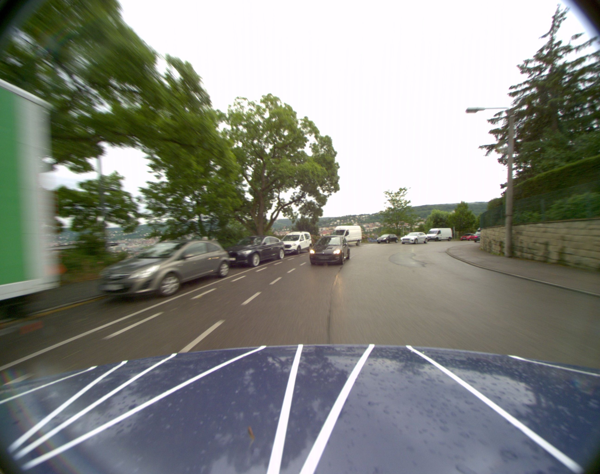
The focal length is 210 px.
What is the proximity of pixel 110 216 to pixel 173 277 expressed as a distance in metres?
11.4

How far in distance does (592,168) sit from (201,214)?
1739 cm

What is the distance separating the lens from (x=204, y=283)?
7614 millimetres

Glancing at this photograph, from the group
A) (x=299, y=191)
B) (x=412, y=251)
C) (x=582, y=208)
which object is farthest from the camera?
(x=299, y=191)

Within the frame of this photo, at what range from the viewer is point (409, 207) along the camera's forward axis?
137 ft

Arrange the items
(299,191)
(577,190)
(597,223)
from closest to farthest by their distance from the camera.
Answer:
1. (597,223)
2. (577,190)
3. (299,191)

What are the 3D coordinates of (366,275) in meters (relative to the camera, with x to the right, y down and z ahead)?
(2.46, 1.37, 7.92)

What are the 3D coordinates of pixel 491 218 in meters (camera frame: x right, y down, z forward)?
(13.48, -1.45, 14.94)

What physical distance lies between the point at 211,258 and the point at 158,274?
211cm

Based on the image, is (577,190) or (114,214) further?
(114,214)

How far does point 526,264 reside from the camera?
9.16 metres

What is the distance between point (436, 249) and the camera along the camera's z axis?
18326 mm

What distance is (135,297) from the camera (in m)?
4.89

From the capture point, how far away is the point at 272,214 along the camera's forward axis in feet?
78.6

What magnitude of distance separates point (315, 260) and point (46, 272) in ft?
31.0

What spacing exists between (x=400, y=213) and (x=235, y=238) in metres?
37.9

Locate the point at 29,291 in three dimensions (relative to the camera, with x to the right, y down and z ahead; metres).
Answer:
(-3.41, 0.66, 2.64)

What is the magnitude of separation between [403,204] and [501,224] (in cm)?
3056

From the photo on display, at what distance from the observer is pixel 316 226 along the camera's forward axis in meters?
38.5

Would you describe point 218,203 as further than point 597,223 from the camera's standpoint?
Yes

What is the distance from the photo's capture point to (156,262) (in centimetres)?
599

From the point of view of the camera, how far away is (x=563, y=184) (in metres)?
9.09

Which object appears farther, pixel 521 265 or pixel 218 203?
pixel 218 203
